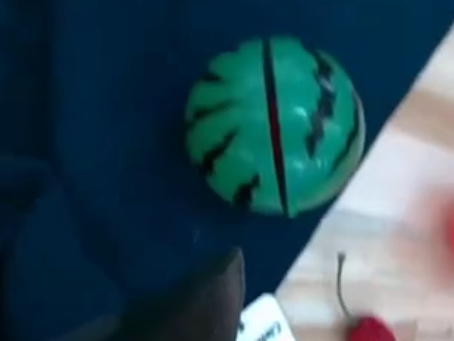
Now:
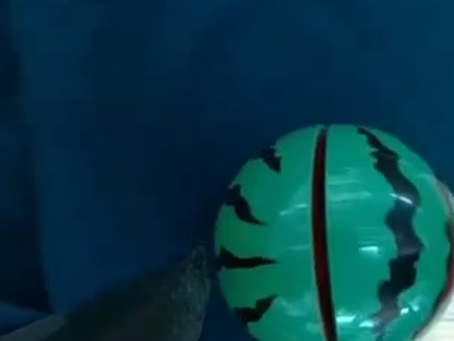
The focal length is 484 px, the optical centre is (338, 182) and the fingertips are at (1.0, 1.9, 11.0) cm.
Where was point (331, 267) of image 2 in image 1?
[279, 112]
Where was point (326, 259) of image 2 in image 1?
[276, 107]
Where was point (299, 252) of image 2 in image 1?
[255, 102]
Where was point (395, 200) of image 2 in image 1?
[321, 86]
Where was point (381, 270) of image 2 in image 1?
[307, 126]
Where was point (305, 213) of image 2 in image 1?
[260, 80]
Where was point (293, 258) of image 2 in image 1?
[251, 106]
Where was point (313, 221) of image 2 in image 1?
[266, 84]
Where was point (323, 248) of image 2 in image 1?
[274, 101]
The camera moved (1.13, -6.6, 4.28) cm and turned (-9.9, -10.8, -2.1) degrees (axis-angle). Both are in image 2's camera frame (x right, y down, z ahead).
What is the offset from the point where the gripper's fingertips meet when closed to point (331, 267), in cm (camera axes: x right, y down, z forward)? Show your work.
Same point in image 1: (279, 112)
Lens distortion: small
Corrected for the turn = (279, 112) rotated by (9.9, 10.8, 2.1) degrees = (375, 23)
Shift in y = 23 - 267 = -244 px
Pixels from centre = 23 - 182 = -159 px
Depth = (focal length * move down - pixels from centre * move ahead) / shift = (484 * (-6.6) - (-159) * 4.28) / (-244) = (-3194.4 - (-680.52)) / (-244) = -2513.88 / (-244) = 10.3 cm
Right of the camera = (x - centre x) * depth / focal length = (331 - 338) * 10.3 / 484 = -0.1 cm
Down from the camera = (y - centre y) * depth / focal length = (267 - 182) * 10.3 / 484 = 1.8 cm
From the fingertips = (right, down, depth) - fingertips = (-0.1, 1.8, 10.3) - (1.0, 1.9, 11.0) = (-1.1, -0.1, -0.7) cm
Would the fingertips close on that exact spot? yes
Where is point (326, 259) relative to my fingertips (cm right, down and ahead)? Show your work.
Same point in image 1: (276, 107)
Lens distortion: small
Corrected for the turn = (276, 107) rotated by (9.9, 10.8, 2.1) degrees = (372, 18)
Shift in y = 18 - 259 = -241 px
Pixels from centre = 18 - 182 = -164 px
Depth = (focal length * move down - pixels from centre * move ahead) / shift = (484 * (-6.6) - (-164) * 4.28) / (-241) = (-3194.4 - (-701.92)) / (-241) = -2492.48 / (-241) = 10.3 cm
Right of the camera = (x - centre x) * depth / focal length = (326 - 338) * 10.3 / 484 = -0.3 cm
Down from the camera = (y - centre y) * depth / focal length = (259 - 182) * 10.3 / 484 = 1.6 cm
From the fingertips = (right, down, depth) - fingertips = (-0.3, 1.6, 10.3) - (1.0, 1.9, 11.0) = (-1.3, -0.3, -0.7) cm
Would the fingertips close on that exact spot? yes
